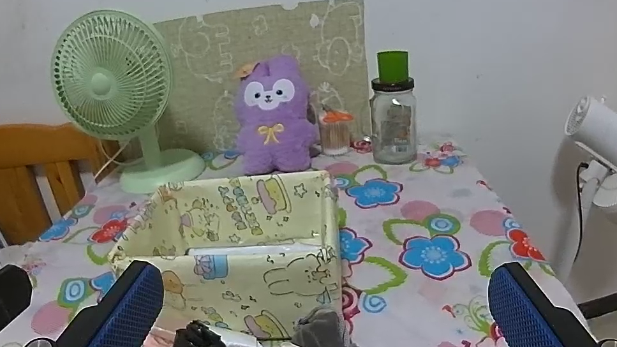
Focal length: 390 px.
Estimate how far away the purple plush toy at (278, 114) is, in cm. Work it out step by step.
Real size ≈ 12.9 cm
Opposite edges: (237, 117), (308, 112)
Size in the image = √((308 − 237)² + (117 − 112)²) = 71 px
Depth = focal length × real size ÷ size in the image = 390 × 12.9 ÷ 71 = 70.9 cm
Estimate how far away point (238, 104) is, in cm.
71.4
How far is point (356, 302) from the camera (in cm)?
37.0
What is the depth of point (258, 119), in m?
0.678
